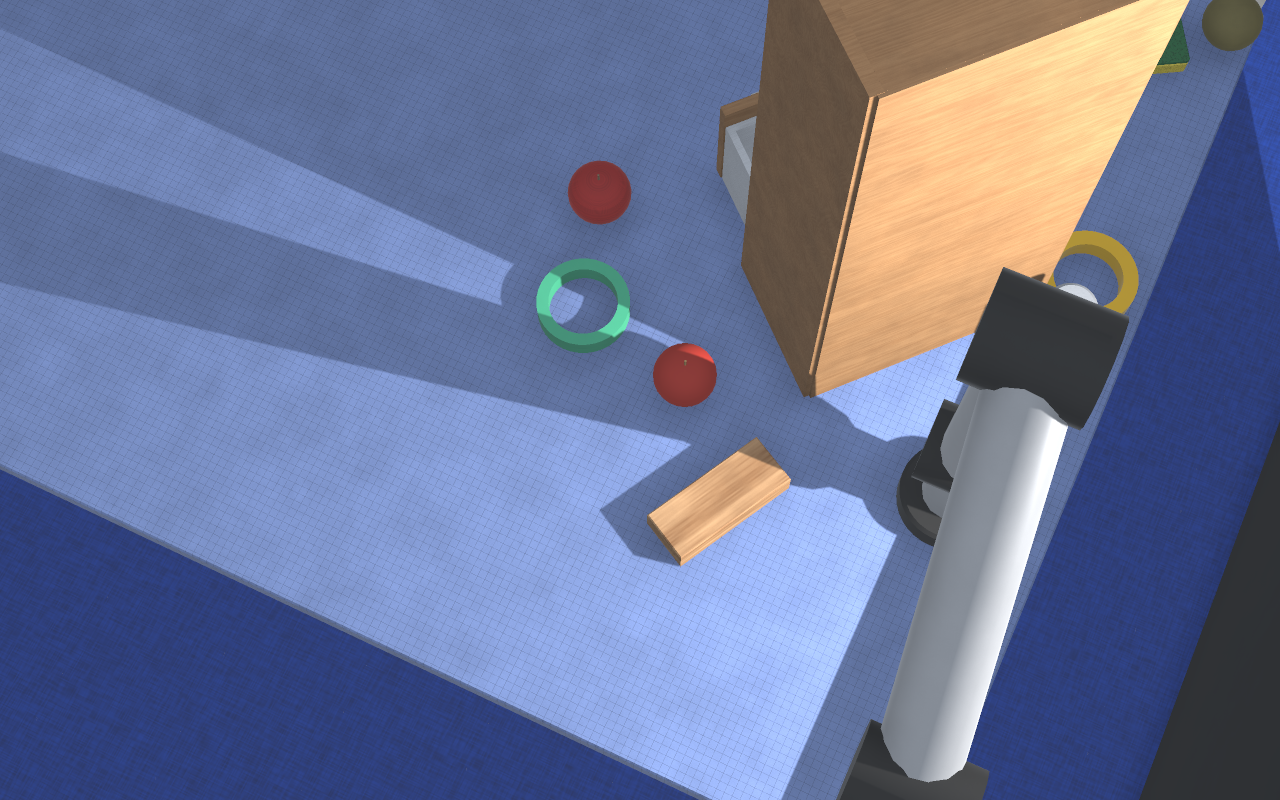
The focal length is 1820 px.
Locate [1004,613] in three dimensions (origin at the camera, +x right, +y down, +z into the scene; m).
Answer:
(0.252, 0.147, 1.259)

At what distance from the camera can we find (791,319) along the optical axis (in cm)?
188.2

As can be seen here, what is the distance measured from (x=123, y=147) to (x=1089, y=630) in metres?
1.577

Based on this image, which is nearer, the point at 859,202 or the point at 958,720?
the point at 958,720

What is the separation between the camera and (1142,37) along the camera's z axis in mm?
1447

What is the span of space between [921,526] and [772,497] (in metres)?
0.158

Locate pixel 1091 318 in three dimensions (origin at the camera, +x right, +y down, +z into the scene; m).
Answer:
(0.299, -0.054, 1.210)

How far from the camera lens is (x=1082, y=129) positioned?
1.575 metres

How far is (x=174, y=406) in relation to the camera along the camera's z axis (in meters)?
1.971

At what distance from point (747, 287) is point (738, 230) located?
2.75 inches

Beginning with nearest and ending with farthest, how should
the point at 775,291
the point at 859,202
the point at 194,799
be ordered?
the point at 859,202, the point at 775,291, the point at 194,799

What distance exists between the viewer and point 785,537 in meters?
1.915

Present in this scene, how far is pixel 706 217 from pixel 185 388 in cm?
60.2

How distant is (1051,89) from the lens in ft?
4.818

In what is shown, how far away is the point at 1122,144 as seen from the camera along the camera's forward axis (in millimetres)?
2068

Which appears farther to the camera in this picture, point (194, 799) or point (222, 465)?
point (194, 799)

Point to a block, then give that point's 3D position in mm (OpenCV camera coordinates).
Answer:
[718, 501], at (82, 105, 1894)

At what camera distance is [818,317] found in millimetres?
1767
